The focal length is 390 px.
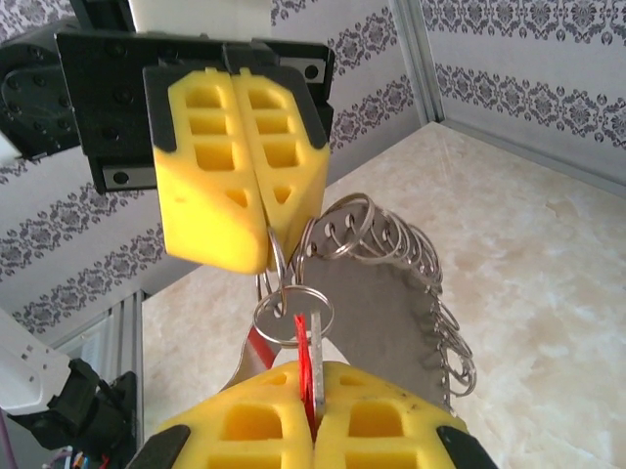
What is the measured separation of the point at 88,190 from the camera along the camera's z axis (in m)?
0.67

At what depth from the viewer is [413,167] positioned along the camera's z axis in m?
0.72

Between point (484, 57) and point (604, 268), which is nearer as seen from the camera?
point (604, 268)

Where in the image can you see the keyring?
(342,230)

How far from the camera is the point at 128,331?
714mm

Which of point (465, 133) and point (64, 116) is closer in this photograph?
point (64, 116)

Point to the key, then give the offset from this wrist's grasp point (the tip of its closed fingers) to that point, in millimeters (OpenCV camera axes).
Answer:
(316, 359), offset (0, -12, -18)

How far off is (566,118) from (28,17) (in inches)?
30.63

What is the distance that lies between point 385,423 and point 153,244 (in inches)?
30.30

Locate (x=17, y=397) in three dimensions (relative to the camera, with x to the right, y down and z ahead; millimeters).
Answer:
(-324, 173, 416)

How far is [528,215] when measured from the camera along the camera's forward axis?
52.7cm

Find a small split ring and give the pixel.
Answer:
(257, 315)

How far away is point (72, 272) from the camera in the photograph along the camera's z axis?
73.2 centimetres

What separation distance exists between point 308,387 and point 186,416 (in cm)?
2.3

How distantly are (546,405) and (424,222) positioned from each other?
1.009ft

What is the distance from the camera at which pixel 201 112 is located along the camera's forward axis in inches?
4.40

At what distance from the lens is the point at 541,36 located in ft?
1.68

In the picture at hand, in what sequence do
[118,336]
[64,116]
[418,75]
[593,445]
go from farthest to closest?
[418,75] → [118,336] → [593,445] → [64,116]

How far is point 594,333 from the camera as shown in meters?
0.39

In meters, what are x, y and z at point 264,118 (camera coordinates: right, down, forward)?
(-0.015, -0.037, 0.118)
